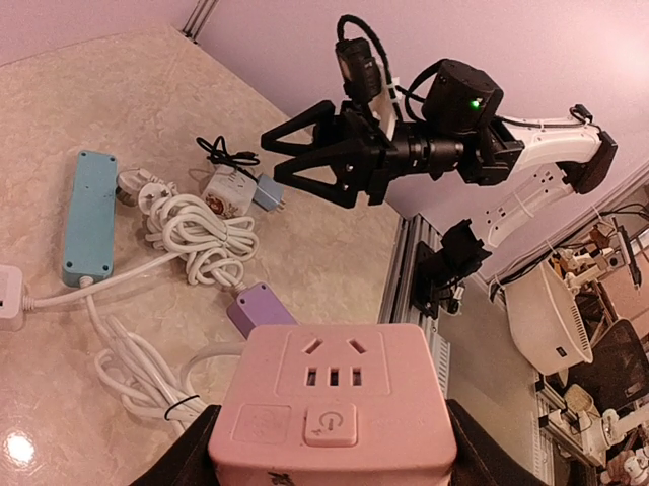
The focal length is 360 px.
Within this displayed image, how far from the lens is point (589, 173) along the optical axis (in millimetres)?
440

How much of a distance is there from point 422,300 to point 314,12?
63.9 centimetres

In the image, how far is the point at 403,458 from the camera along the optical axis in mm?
69

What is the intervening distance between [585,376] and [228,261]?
1.998m

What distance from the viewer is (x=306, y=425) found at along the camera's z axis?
76mm

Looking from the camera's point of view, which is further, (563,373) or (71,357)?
(563,373)

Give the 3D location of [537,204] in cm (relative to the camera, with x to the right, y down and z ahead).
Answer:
(35.8, -6.7, 53.0)

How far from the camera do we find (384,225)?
2.418 ft

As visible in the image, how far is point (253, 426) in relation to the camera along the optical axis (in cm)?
7.8

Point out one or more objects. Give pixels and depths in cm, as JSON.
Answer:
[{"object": "pink socket cube", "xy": [333, 405], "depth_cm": 8.2}]

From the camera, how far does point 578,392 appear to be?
4.513ft

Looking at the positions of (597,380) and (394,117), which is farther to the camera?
(597,380)

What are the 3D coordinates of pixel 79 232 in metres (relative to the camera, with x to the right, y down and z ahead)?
(-0.235, -0.011, 0.287)

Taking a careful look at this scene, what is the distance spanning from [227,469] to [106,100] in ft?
1.777

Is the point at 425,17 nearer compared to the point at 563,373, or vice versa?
the point at 425,17

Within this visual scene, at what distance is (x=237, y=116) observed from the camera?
62.2 cm

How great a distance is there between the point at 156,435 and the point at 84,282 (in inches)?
5.97

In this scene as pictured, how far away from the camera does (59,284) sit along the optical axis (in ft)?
0.904
